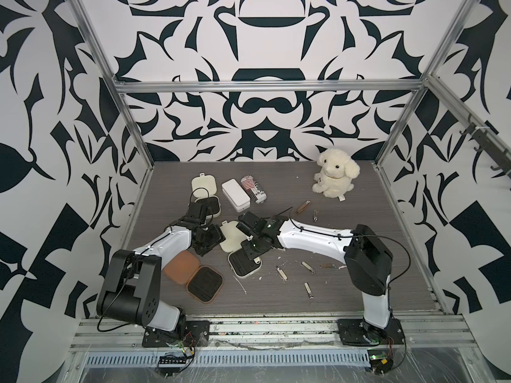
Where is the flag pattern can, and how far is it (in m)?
(248, 182), 1.103 m
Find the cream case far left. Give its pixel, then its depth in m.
(204, 186), 1.113 m
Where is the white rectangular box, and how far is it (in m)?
(231, 188), 1.064 m
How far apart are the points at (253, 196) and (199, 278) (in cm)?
39.7
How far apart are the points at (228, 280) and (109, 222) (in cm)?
52.0
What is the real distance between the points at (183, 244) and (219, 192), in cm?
49.1
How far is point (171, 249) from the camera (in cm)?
56.1
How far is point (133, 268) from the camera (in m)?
0.489
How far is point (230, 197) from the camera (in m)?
1.038
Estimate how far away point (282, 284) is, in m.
0.860
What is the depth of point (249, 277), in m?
0.866
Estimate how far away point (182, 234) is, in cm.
62.0
